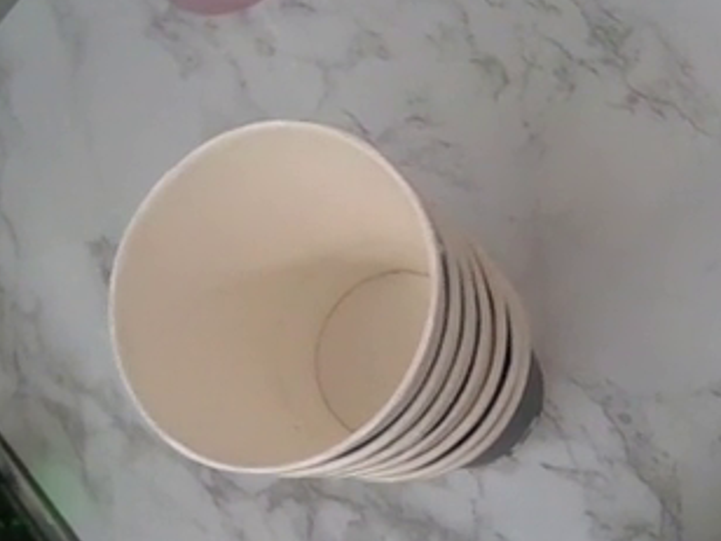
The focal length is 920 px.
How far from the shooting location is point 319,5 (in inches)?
19.95

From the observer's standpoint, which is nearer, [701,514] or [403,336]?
[403,336]

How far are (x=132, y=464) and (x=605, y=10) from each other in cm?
32.6

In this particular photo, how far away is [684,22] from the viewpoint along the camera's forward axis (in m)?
0.430

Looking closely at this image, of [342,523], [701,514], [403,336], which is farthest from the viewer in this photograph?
[342,523]

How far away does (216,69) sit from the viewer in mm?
521

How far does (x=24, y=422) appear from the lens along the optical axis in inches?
19.99

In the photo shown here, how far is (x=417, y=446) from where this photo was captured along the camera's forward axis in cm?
25.5

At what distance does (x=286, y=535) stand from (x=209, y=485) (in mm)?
49

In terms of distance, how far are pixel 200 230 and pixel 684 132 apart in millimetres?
255

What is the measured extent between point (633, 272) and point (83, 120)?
0.325 m

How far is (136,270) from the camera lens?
0.244m

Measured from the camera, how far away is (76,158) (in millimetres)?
541

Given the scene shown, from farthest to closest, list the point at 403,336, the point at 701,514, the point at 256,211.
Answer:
1. the point at 701,514
2. the point at 403,336
3. the point at 256,211

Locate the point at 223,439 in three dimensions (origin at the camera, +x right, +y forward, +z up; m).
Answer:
(-0.036, 0.242, -0.045)

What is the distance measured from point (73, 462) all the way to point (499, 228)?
10.09 inches

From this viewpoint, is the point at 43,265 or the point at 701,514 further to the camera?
the point at 43,265

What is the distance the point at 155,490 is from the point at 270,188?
0.265m

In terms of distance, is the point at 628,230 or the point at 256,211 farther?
the point at 628,230

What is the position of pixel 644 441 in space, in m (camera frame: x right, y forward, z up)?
(0.122, 0.387, -0.073)

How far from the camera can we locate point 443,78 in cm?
46.8

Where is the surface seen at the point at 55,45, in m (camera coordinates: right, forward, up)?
(-0.181, 0.569, 0.132)

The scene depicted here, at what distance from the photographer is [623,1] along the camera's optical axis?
444 millimetres
